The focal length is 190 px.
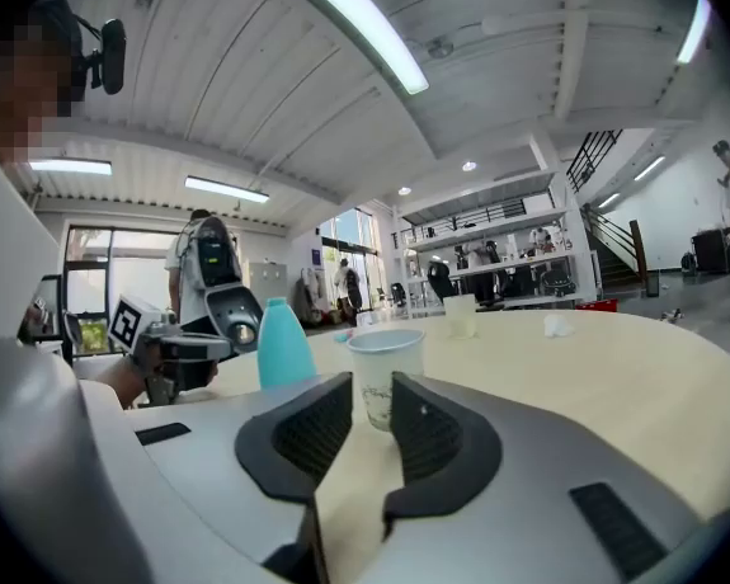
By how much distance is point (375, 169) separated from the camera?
2.797m

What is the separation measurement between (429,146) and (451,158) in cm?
42.7

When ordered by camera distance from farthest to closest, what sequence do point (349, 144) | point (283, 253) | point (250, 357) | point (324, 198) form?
point (283, 253) → point (324, 198) → point (349, 144) → point (250, 357)

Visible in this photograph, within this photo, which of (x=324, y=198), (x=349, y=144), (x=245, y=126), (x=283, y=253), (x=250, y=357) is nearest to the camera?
(x=250, y=357)

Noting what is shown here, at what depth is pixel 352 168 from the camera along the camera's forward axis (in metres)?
2.692

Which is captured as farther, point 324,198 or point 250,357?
point 324,198

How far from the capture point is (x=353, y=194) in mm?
3331

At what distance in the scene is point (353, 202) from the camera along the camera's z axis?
11.162ft

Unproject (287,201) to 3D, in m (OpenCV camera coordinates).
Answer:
(-1.536, -1.779, 3.414)

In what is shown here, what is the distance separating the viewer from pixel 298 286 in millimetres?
4809

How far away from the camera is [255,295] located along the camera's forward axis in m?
3.549

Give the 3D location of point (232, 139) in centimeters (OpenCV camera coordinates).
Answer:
(-159.6, -181.0, 164.4)

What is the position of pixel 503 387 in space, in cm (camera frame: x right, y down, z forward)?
(15.3, 10.9, 17.5)

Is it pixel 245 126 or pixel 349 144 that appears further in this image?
pixel 349 144

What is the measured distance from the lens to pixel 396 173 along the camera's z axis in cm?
281.1

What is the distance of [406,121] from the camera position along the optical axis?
65.14 inches

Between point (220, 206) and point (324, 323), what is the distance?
11.768 feet

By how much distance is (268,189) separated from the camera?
289.7cm

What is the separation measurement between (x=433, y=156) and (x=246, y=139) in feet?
8.180

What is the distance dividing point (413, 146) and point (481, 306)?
7.699 feet

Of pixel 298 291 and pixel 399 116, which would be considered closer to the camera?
pixel 399 116

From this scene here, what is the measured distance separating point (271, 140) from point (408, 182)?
2.136 metres

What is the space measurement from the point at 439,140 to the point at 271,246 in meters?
4.184
